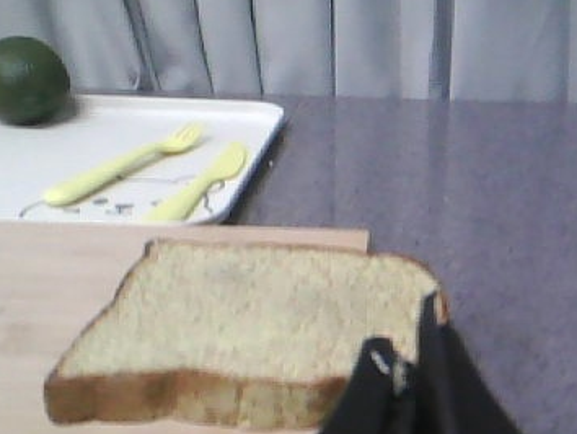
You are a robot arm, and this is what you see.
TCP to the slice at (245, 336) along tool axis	175 mm.
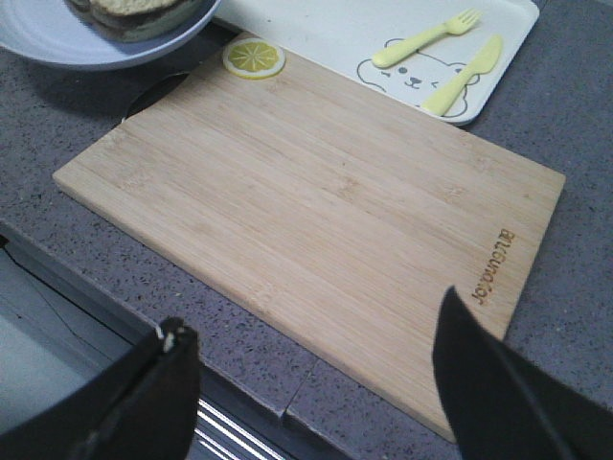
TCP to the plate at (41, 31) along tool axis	366 mm.
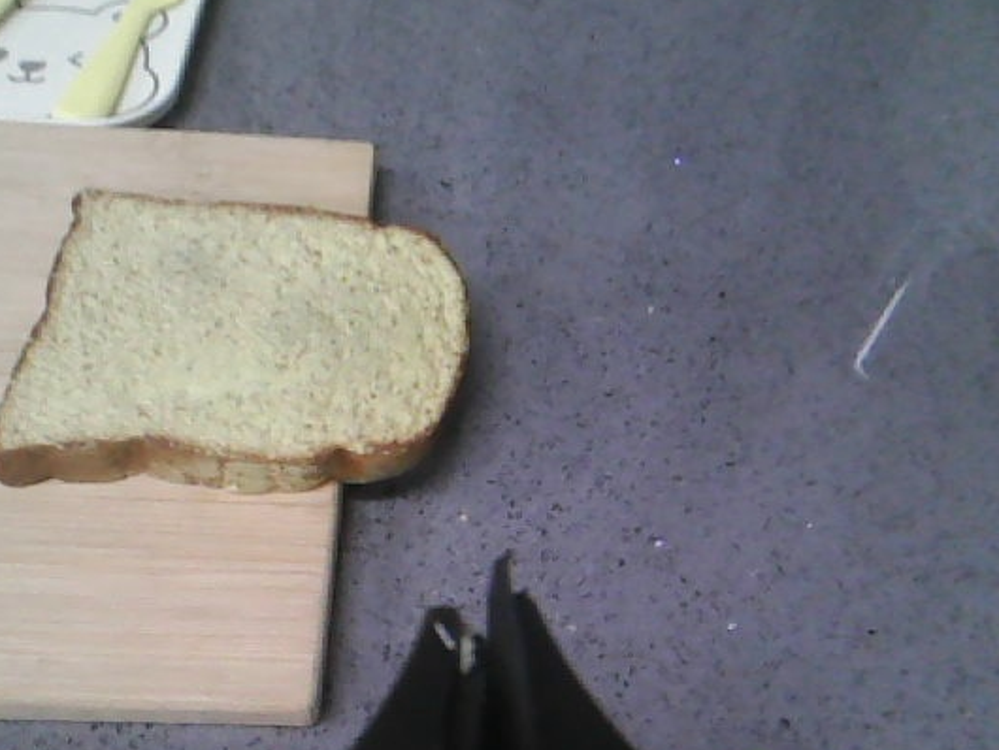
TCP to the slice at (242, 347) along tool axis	199 mm.
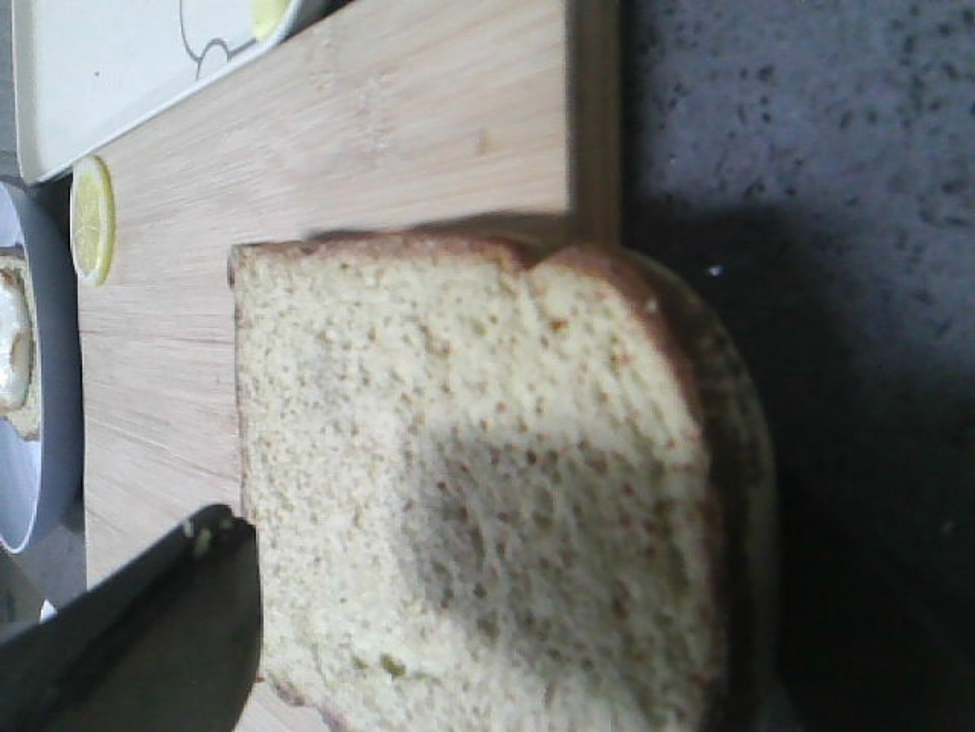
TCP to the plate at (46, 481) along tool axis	256 mm.
